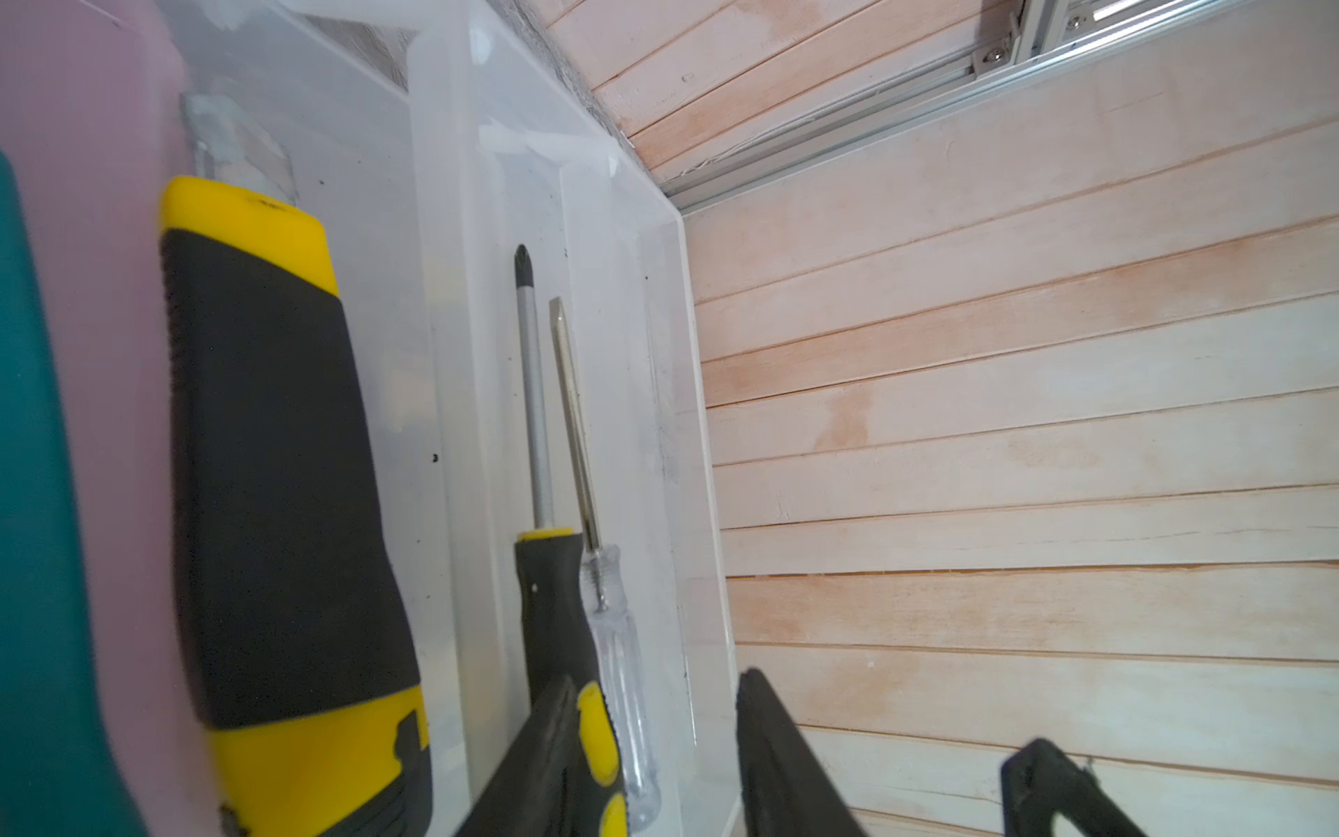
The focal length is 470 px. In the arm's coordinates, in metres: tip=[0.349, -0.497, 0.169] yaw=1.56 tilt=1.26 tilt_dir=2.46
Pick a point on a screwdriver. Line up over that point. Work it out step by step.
Screwdriver: pixel (555, 629)
Going straight down, the gripper lands at: (607, 701)
Error right in the image ≈ -0.013 m
Error up in the image ≈ 0.013 m
Image right, in the arm's axes = (cos(yaw), sin(yaw)) = (cos(1.56), sin(1.56)) = (0.011, 1.000)
Image up, in the arm's axes = (-sin(yaw), cos(yaw)) = (-1.000, 0.011)
Move = error right × image right + error up × image up = -0.013 × (0.011, 1.000) + 0.013 × (-1.000, 0.011) = (-0.013, -0.013) m
New position = tip + move = (0.349, -0.497) + (-0.013, -0.013) = (0.336, -0.510) m
Distance to move = √((-0.013)² + (-0.013)²) = 0.018 m
Lined up already (within 0.02 m)? 0.018 < 0.02, so yes
